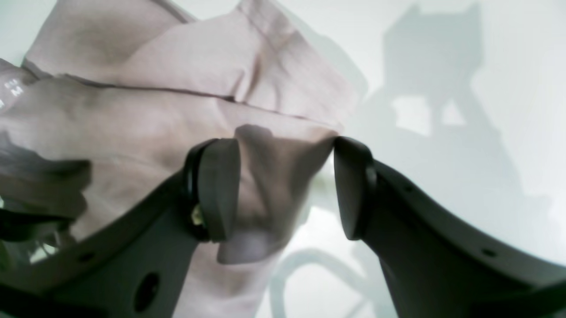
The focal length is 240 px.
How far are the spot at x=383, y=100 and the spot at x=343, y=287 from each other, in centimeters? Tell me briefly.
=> Somewhere around 11.2 cm.
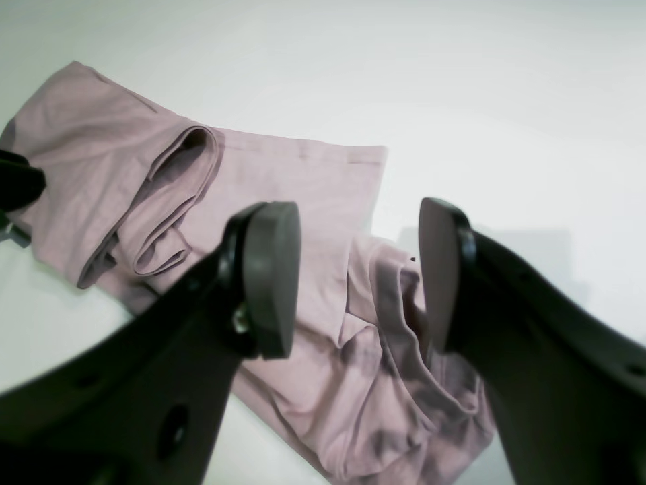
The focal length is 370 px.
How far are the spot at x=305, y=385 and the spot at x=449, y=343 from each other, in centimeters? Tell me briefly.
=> Somewhere around 16.0 cm.
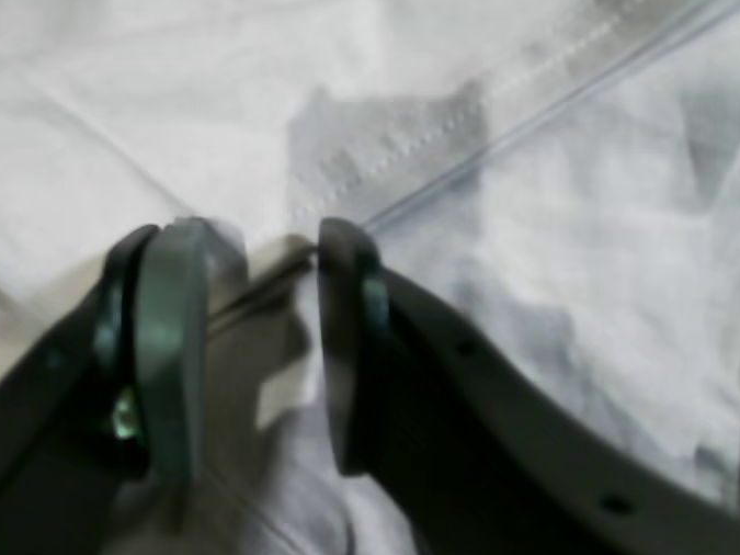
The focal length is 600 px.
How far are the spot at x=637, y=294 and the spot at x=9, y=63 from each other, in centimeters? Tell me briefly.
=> Somewhere around 13.4 cm.
